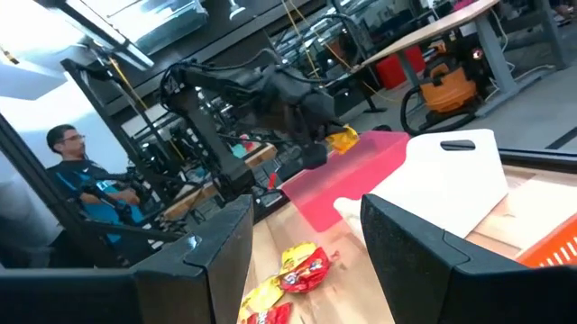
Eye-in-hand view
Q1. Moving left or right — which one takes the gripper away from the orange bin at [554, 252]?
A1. left

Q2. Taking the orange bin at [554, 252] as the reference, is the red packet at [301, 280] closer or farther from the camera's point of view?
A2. farther

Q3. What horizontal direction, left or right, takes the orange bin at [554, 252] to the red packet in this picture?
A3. left

